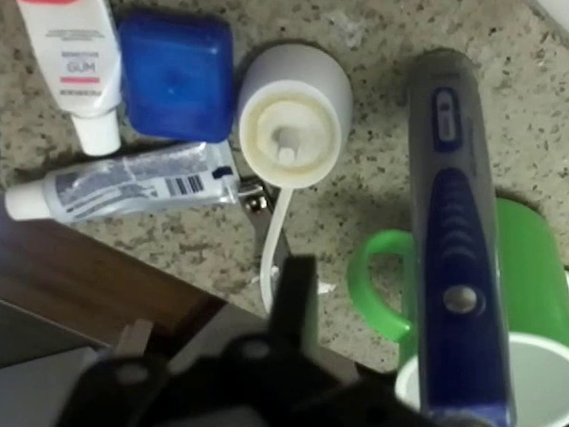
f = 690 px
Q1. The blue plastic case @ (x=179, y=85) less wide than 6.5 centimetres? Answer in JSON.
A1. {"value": true}

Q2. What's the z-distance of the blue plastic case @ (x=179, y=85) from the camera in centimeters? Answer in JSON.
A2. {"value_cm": 26.6}

